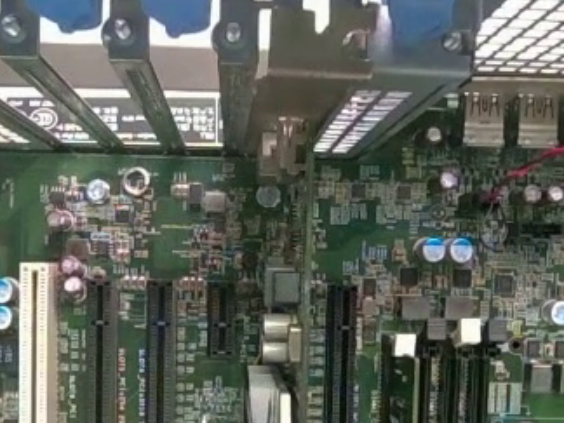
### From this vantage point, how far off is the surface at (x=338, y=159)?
approximately 9.4 in

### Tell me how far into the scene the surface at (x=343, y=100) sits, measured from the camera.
approximately 5.9 in

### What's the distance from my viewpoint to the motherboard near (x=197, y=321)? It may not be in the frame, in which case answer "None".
approximately 9.2 in

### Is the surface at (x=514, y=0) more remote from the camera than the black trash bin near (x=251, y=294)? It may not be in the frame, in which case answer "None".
None

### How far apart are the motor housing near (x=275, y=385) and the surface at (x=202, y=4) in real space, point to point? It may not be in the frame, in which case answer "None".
None

